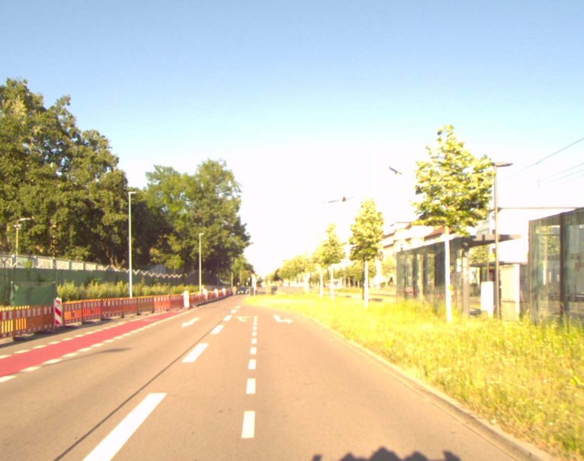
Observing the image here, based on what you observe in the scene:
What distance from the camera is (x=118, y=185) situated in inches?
1975

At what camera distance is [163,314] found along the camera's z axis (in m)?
27.6

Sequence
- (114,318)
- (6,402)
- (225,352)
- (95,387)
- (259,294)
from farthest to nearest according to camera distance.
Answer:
(259,294) > (114,318) > (225,352) > (95,387) > (6,402)

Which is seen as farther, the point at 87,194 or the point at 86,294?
the point at 87,194

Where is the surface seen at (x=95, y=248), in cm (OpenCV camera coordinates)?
(-2119, 185, 4925)

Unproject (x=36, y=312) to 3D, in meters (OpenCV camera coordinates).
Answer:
(-9.44, 2.98, 16.44)

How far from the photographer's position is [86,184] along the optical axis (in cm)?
5112

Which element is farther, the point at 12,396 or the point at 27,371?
the point at 27,371

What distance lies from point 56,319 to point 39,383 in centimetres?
1096

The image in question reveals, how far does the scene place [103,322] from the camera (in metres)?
22.7

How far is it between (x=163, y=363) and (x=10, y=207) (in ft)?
123

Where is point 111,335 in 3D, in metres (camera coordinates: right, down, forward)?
(-6.64, 3.81, 16.47)

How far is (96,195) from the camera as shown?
153ft

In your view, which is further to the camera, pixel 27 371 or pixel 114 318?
pixel 114 318

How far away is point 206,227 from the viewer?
72553 millimetres

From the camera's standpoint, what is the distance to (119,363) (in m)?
10.2

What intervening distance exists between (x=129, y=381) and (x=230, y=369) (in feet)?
6.60

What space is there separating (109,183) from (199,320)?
29.4 m

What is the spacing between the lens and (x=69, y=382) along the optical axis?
8.12m

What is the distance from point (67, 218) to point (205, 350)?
35.5 m

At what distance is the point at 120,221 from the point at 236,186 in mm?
34730

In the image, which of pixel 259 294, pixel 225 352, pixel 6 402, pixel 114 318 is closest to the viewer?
pixel 6 402

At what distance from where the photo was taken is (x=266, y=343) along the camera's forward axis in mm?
13028
